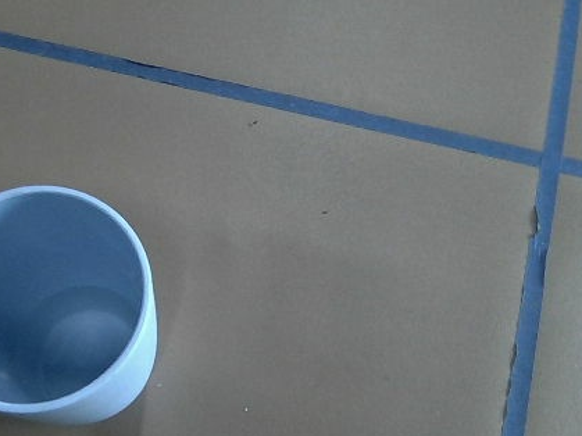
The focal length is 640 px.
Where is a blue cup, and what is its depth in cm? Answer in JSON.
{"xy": [36, 303], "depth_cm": 30.2}
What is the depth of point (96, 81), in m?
0.362
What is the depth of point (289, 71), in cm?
36.2
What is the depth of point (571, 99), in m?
0.353
